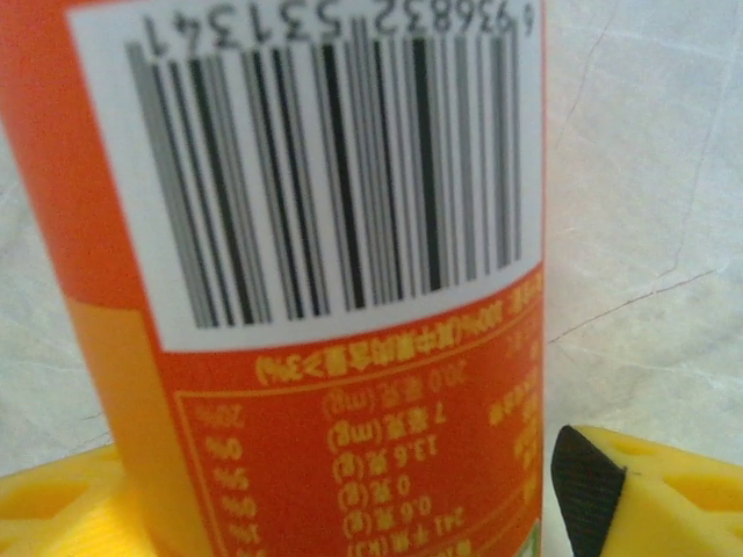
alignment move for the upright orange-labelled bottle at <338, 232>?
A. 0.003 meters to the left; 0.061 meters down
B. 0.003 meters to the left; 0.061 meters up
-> B. 0.003 meters to the left; 0.061 meters up
